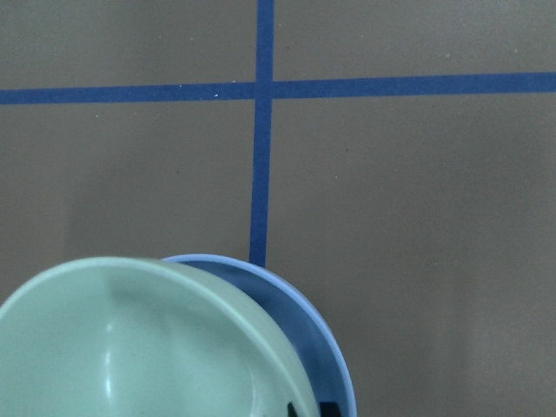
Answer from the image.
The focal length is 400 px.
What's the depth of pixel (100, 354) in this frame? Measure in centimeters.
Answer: 18.5
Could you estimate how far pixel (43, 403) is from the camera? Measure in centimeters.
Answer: 17.5
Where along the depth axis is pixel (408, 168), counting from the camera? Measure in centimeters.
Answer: 21.2
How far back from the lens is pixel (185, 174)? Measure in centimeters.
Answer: 24.0
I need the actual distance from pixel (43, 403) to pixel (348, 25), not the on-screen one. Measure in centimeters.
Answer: 23.7
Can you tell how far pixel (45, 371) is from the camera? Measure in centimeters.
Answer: 17.5
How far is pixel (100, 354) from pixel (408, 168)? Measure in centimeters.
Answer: 17.7
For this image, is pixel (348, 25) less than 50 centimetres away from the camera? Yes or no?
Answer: yes
